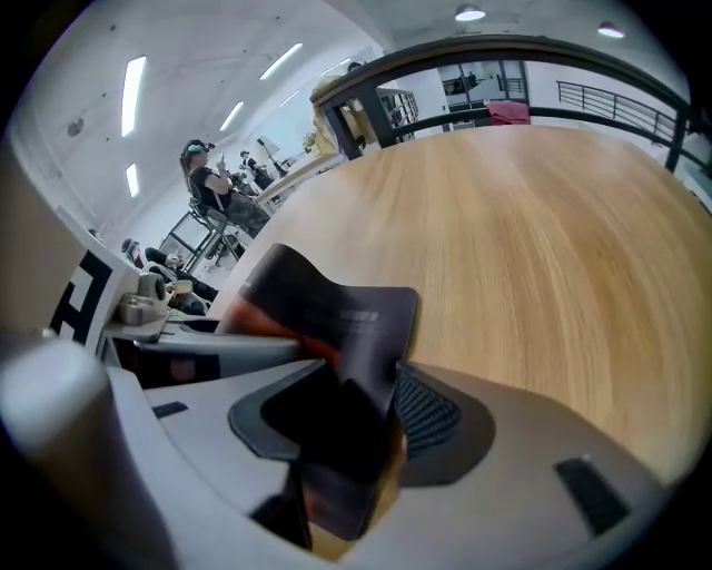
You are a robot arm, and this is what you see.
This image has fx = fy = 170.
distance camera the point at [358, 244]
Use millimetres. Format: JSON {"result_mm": 200}
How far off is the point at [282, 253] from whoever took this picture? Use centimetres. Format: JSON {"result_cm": 14.0}
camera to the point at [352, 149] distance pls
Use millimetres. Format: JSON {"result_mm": 548}
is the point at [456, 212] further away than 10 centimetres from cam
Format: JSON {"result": true}
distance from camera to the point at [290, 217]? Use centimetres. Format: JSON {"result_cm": 38.2}
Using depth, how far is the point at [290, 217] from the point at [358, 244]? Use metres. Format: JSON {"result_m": 0.272}
